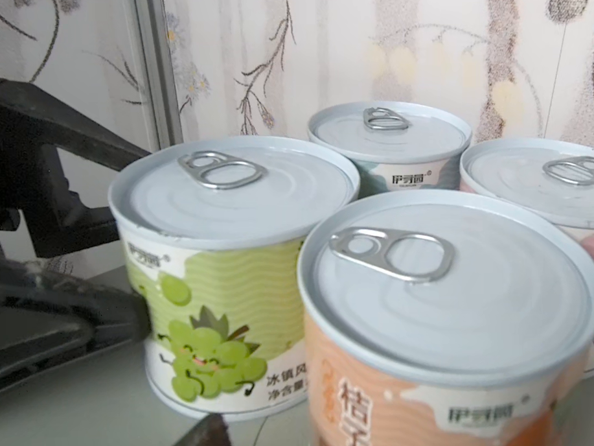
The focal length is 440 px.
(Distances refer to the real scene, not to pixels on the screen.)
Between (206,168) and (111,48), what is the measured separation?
63.2 centimetres

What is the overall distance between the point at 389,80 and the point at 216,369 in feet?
1.196

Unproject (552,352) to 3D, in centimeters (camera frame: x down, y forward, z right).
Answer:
(2.4, 7.8, 5.0)

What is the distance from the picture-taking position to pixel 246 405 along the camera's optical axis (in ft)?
0.495

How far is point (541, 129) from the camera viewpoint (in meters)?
0.330

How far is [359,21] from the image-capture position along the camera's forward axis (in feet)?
1.459

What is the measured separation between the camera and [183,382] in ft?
0.499

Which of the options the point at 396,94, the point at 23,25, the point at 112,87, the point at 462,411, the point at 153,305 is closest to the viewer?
the point at 462,411

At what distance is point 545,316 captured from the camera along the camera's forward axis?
8.7 centimetres

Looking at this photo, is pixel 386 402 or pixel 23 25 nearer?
pixel 386 402

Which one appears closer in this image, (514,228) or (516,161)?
(514,228)

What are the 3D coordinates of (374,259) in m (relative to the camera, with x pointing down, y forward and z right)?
(0.009, 0.111, 0.020)

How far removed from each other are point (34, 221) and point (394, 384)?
180mm

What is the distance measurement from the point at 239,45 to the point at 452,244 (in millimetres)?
555

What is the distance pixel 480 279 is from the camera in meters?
0.101

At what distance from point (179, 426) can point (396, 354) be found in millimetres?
92

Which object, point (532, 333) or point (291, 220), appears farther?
point (291, 220)

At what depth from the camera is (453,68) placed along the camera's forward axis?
378 millimetres

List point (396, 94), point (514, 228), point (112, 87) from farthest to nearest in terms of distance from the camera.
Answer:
point (112, 87), point (396, 94), point (514, 228)

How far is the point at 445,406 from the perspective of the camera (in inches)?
3.12

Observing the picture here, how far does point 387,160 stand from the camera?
0.540ft

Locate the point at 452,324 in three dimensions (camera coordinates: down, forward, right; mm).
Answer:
(20, 90, 33)

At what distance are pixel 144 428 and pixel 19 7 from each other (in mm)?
646
